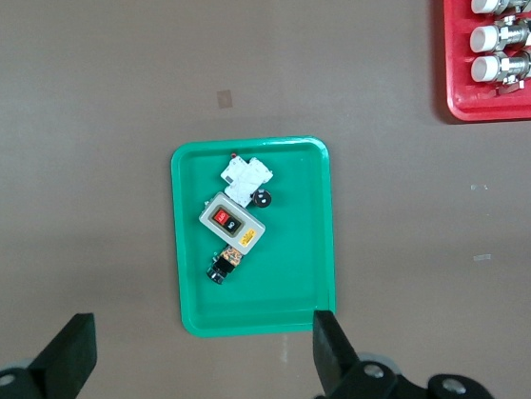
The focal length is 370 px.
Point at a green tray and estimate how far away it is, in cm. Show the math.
Location: (285, 280)
Opposite edges: (248, 140), (260, 333)
Size in the image = sqrt((260 - 248)^2 + (333 - 140)^2) = 193 px
Actual size ≈ 32.8 cm
Depth = focal length * actual size / size in the image = 370 * 32.8 / 193 = 62.9 cm
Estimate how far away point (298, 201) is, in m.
0.642
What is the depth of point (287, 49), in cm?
63.0
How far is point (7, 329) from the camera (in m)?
0.649
